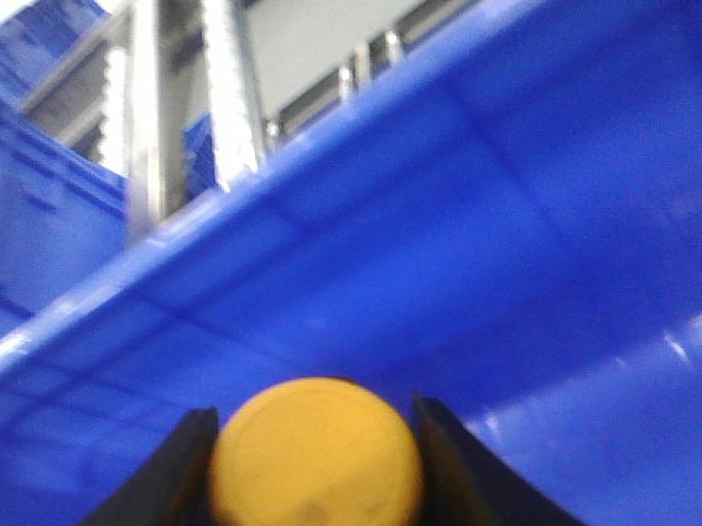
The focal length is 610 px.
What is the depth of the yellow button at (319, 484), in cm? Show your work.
True size: about 3.5 cm
Opposite edges: (209, 484), (422, 484)
Apparent size = 422 - 209 = 213 px
Depth = focal length * true size / apparent size = 610 * 3.5 / 213 = 10.0 cm
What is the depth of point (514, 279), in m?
0.28
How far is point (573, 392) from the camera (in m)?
0.27
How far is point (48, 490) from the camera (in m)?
0.32
